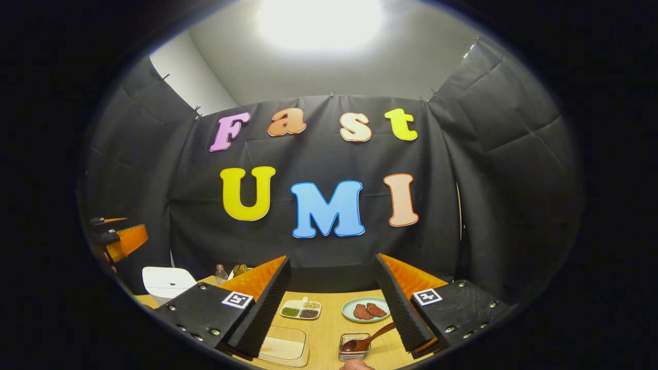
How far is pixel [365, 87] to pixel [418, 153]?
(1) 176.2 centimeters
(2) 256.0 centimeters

1

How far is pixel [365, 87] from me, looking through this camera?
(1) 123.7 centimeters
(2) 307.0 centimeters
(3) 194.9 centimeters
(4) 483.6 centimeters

3

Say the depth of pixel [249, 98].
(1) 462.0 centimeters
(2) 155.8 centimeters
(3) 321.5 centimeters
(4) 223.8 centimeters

4

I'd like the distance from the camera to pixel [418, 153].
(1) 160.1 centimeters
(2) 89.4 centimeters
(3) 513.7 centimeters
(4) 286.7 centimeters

2

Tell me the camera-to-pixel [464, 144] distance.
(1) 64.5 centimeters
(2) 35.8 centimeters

1

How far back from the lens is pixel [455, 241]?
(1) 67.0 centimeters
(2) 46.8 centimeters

1

